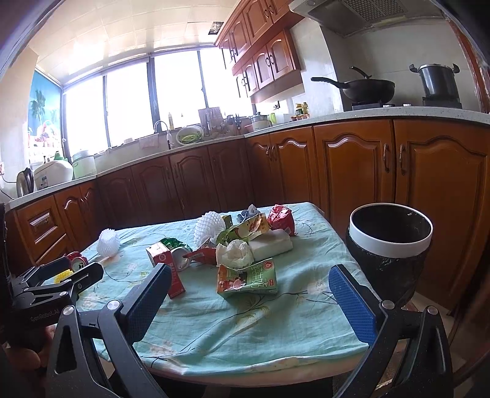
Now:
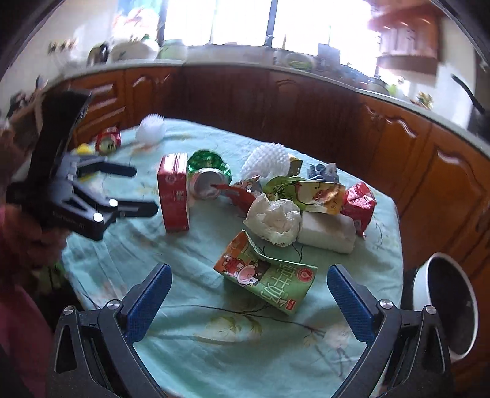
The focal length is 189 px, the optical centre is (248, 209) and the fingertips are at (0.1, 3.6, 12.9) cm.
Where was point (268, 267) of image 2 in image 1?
[246, 274]
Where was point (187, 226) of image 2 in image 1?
[183, 288]
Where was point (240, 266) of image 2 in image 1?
[231, 283]
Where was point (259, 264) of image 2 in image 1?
[240, 276]
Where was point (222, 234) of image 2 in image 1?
[207, 282]
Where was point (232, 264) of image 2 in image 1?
[226, 284]
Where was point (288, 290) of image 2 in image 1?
[264, 276]
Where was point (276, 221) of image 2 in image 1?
[235, 254]
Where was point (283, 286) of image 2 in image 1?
[260, 276]
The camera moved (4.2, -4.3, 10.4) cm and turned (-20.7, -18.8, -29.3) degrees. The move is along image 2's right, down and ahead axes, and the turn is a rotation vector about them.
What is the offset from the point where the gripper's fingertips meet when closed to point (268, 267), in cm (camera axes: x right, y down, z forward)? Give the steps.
In image 1: (246, 274)
Lens distortion: small
Without the rotation = (246, 274) rotated by (20.7, 18.8, 29.3) degrees = (292, 213)
Disparity in y = 213 - 267 = -54 px
Pixels from centre = 213 - 209 = 4 px
Depth = (focal length * move down - pixels from centre * move ahead) / disparity = (189 * (-4.3) - 4 * 10.4) / (-54) = (-812.7 - 41.6) / (-54) = -854.3 / (-54) = 15.8 cm
Right of the camera ~ 1.7 cm
Down from the camera ~ 5.0 cm
From the fingertips = (right, down, depth) - fingertips = (1.7, 5.0, 15.8) - (0.1, 3.6, 12.9) = (1.6, 1.4, 2.9) cm
Between the fingers? no
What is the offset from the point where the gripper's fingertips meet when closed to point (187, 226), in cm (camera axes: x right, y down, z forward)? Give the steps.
In image 1: (183, 288)
Lens distortion: too large to triangulate
Estimated depth ~ 22.5 cm
Right of the camera ~ -7.6 cm
Down from the camera ~ 2.1 cm
From the fingertips = (right, down, depth) - fingertips = (-7.6, 2.1, 22.5) - (0.1, 3.6, 12.9) = (-7.7, -1.5, 9.6) cm
Between the fingers? no
